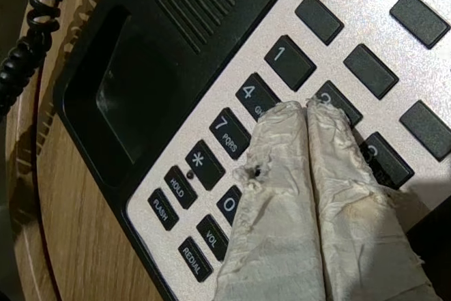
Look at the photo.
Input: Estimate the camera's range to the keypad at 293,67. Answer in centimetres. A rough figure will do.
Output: 13 centimetres
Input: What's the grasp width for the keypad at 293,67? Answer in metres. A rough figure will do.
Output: 0.01 metres
